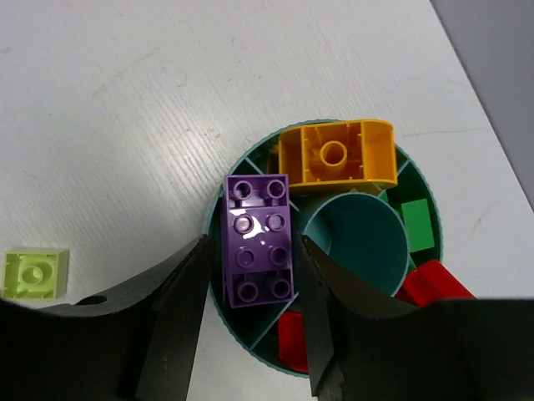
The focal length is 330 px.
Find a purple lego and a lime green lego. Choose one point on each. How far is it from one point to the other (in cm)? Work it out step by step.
Purple lego: at (256, 225), depth ≈ 15.9 cm
Lime green lego: at (36, 271), depth ≈ 21.6 cm
Difference across the image ≈ 15.3 cm
Depth difference = 21.6 − 15.9 = 5.7 cm
Total distance = √(difference across the image² + depth difference²) = √(15.3² + 5.7²) = 16.3 cm
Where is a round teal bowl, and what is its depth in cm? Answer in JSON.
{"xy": [253, 323], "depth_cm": 18.3}
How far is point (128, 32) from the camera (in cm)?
25.1
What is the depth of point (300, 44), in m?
0.285
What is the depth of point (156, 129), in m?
0.255
